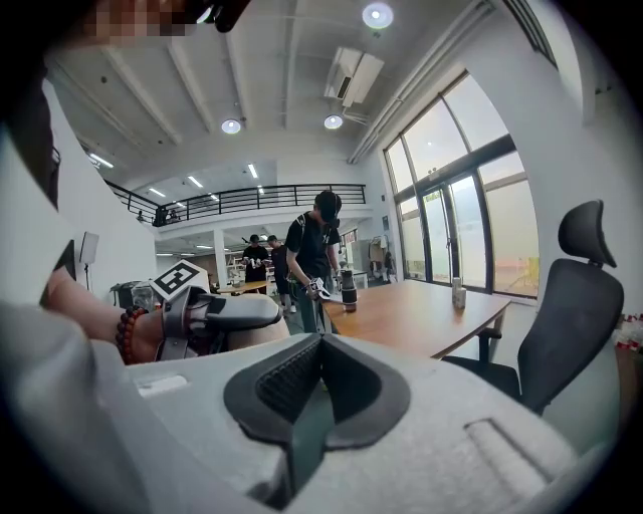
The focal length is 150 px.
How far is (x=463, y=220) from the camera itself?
2.392 meters

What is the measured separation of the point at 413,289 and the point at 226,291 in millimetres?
2634

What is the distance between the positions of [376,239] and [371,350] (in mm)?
4885

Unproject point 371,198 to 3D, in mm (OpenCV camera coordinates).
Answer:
(1635, -2065, 4919)

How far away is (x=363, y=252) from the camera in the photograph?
5.083 m

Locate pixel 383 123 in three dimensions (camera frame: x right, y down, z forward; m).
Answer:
(1.609, -3.637, 3.164)

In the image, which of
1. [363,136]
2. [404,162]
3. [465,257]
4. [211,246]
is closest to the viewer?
[465,257]

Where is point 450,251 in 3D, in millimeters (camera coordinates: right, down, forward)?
(2805, -144, 2791)

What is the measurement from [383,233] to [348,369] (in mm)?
4981

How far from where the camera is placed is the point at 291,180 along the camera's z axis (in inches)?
179.55

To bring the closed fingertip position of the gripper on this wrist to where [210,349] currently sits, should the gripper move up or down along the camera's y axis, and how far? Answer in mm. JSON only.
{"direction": "down", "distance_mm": 65}

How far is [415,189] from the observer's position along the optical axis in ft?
11.119

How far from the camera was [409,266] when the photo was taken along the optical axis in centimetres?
418.1

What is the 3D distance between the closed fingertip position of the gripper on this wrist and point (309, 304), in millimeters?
1216

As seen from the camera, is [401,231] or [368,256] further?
[368,256]

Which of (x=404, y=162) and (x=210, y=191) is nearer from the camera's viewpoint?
(x=404, y=162)

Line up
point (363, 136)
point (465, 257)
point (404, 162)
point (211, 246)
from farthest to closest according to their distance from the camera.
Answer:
point (211, 246)
point (363, 136)
point (404, 162)
point (465, 257)

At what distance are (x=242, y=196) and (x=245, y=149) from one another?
1.565 meters

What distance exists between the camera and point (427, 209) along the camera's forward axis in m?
3.266

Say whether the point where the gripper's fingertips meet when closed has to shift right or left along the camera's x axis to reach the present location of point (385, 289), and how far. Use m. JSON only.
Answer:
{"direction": "right", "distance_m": 0.547}

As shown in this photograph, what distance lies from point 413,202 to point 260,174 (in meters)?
4.785

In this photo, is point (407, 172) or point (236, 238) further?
point (236, 238)

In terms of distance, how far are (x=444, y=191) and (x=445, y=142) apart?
1.091m

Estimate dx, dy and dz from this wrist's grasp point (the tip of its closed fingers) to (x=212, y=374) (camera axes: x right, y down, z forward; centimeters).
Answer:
(-4.4, 0.1, -5.7)

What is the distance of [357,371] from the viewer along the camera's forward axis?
0.237 ft

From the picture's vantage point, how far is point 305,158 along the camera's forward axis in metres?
4.626

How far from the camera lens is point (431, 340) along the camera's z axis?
45.9 cm
